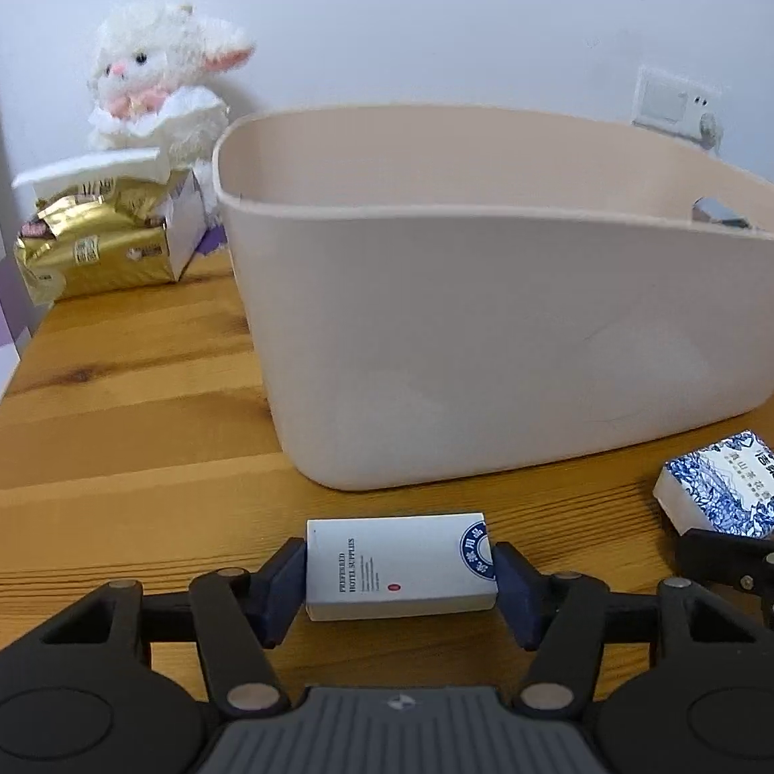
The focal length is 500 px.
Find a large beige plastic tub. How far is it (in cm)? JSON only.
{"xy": [469, 291], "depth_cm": 12.7}
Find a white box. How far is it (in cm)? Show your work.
Pixel: (372, 567)
Endpoints: (397, 517), (402, 615)
Size in the image = sqrt((402 - 397)^2 + (615 - 517)^2) = 98 px
Physical size: about 3.0 cm
Depth = focal length * physical size / size in the image = 500 * 3.0 / 98 = 15.3 cm
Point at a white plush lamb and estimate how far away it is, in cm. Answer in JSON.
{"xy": [156, 55], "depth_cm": 29.6}
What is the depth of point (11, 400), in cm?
23.7
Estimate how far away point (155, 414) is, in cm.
23.2
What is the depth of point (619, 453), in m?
0.22
